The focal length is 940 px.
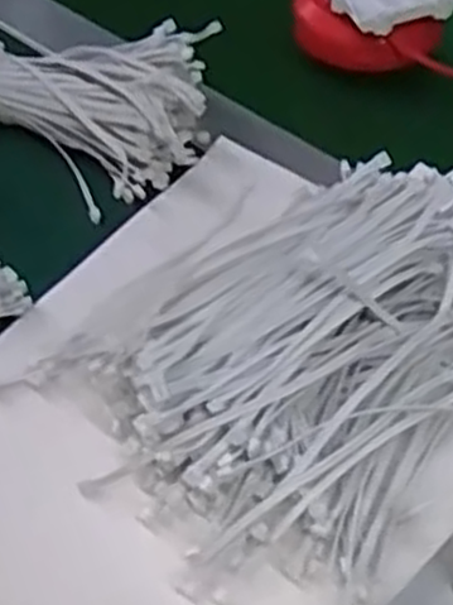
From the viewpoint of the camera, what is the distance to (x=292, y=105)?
0.751 m

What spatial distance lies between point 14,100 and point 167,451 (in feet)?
0.782

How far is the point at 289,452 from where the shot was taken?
364 mm

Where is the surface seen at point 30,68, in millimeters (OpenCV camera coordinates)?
(-105, -126, 506)

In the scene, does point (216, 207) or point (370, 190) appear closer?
point (370, 190)

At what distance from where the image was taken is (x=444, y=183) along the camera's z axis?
1.384 ft

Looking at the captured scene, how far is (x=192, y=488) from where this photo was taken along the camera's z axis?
0.370 meters

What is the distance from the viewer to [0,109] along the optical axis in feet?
1.692

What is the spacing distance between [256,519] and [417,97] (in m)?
0.487

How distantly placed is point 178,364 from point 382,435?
0.086 m

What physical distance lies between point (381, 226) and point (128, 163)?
0.142m

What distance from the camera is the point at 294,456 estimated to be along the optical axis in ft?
1.193

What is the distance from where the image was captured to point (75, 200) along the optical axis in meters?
0.491

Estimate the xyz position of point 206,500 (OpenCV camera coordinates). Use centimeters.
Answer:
(-0.8, 7.9, 38.0)

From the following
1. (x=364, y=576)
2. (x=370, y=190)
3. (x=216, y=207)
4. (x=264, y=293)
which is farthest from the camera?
(x=216, y=207)

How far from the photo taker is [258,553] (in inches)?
14.19

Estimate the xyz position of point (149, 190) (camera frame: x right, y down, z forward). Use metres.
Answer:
(-0.040, -0.059, 0.492)

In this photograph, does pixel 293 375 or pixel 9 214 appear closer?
pixel 293 375

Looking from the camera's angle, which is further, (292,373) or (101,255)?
(101,255)

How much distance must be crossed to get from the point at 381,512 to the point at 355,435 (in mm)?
31

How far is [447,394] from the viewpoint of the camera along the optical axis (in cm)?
38.8

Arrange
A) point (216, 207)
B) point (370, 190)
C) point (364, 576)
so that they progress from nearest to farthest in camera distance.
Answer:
point (364, 576) → point (370, 190) → point (216, 207)

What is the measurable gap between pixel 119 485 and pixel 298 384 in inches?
3.28
